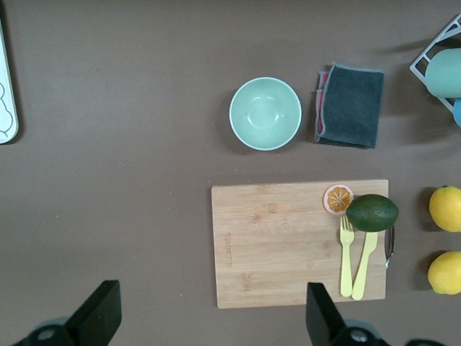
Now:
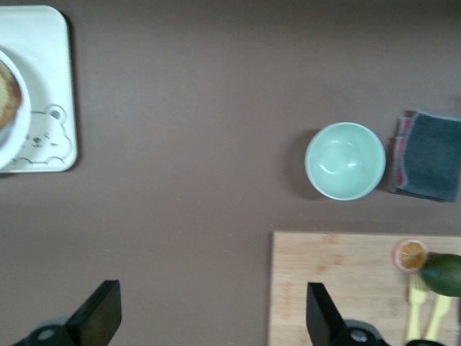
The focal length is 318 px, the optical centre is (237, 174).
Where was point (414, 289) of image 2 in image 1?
[343, 231]
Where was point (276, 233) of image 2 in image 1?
[214, 188]
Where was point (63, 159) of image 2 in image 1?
[5, 131]
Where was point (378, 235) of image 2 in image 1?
[307, 183]
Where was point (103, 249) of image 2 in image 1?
[53, 215]
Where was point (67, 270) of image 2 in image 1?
[21, 237]
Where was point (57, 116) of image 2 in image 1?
out of view
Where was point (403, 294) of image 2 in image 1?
[334, 236]
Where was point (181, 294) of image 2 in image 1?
[131, 252]
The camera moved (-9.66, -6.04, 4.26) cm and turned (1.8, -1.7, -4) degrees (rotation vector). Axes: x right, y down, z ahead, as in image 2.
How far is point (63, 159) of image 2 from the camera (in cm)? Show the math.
Match in image 1: (5, 131)
Lens distortion: small
Without the rotation = (5, 131) rotated by (-1.8, 1.7, 4) degrees = (23, 127)
Parallax in x = 23 - 63 = -40 px
Pixels from centre = 23 - 237 = -214 px
Depth = (focal length * move right - pixels from centre * move ahead) / parallax = (318 * (-9.66) - (-214) * 4.26) / (-40) = (-3071.88 - (-911.64)) / (-40) = -2160.24 / (-40) = 54.0 cm
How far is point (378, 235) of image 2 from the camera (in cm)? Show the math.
Match in image 1: (307, 183)
Lens distortion: small
Without the rotation = (307, 183) rotated by (-1.8, 1.7, 4) degrees = (316, 198)
Parallax in x = 316 - 378 = -62 px
Pixels from centre = 316 - 237 = 79 px
Depth = (focal length * move right - pixels from centre * move ahead) / parallax = (318 * (-9.66) - 79 * 4.26) / (-62) = (-3071.88 - 336.54) / (-62) = -3408.42 / (-62) = 55.0 cm
